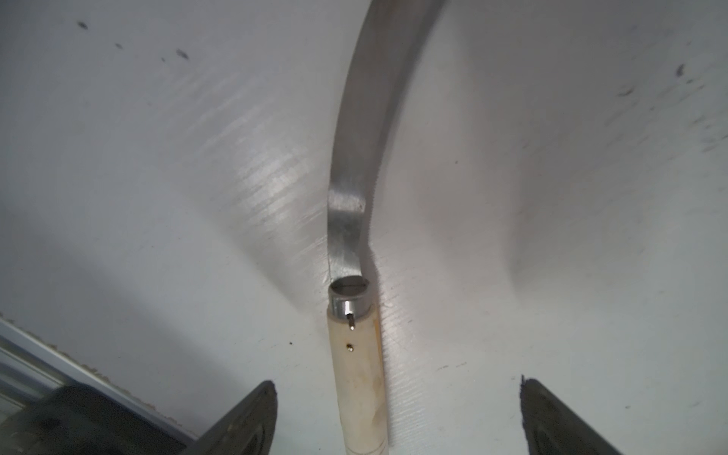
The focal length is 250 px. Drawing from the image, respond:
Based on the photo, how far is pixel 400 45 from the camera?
0.257 feet

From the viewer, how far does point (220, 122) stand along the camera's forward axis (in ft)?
0.284

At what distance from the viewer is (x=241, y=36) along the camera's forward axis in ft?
0.256

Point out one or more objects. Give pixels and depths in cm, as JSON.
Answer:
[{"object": "wood-handled sickle", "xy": [356, 366], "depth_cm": 11.0}]

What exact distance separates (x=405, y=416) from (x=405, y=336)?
59 mm

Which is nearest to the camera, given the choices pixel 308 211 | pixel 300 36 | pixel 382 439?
pixel 300 36

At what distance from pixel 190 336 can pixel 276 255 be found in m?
0.063

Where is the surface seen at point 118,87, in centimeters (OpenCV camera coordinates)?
(-8.5, -4.6, 8.1)

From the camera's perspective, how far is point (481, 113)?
0.091m

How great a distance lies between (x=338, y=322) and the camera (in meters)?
0.101

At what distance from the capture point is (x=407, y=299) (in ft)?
0.394

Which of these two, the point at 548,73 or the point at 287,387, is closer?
the point at 548,73

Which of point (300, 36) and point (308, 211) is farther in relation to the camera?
point (308, 211)

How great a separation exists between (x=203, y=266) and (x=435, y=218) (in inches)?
3.92

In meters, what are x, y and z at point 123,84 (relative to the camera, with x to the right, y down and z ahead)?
(-0.083, -0.047, 0.081)

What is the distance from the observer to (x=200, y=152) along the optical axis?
0.090m

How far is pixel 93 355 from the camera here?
0.125 m

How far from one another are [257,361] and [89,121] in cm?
11.1
